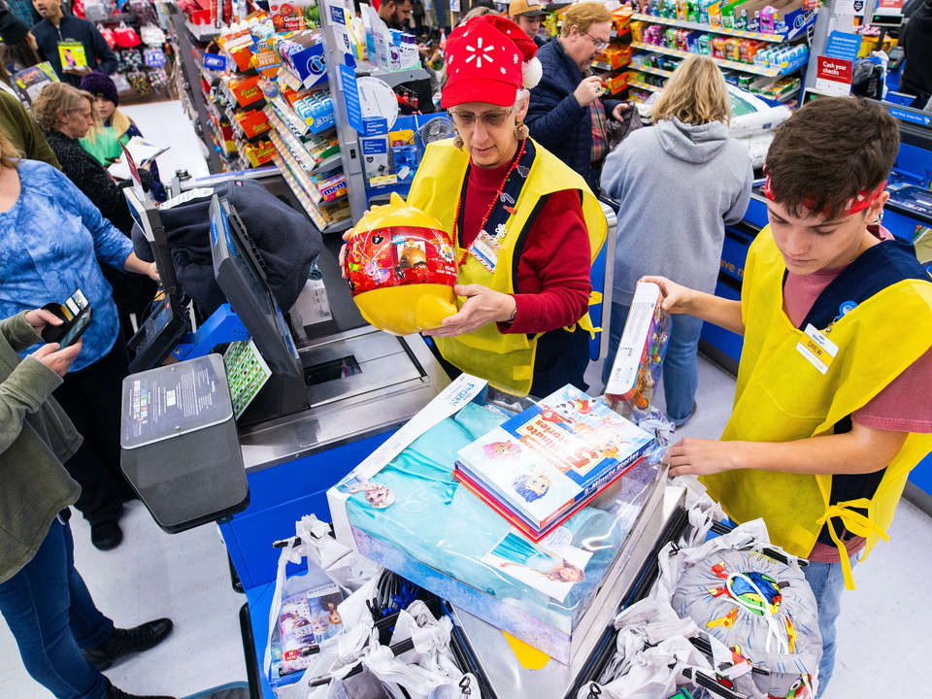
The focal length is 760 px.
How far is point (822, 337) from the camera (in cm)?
115.7
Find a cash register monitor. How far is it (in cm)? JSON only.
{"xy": [255, 315], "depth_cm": 136.2}
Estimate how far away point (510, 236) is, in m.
1.46
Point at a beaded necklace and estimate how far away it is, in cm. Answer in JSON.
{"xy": [493, 200], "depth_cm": 150.1}
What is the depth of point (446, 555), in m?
1.00
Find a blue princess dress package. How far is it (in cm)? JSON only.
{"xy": [482, 539], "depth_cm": 100.5}
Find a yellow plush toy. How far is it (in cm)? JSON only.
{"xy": [401, 269], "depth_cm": 128.5}
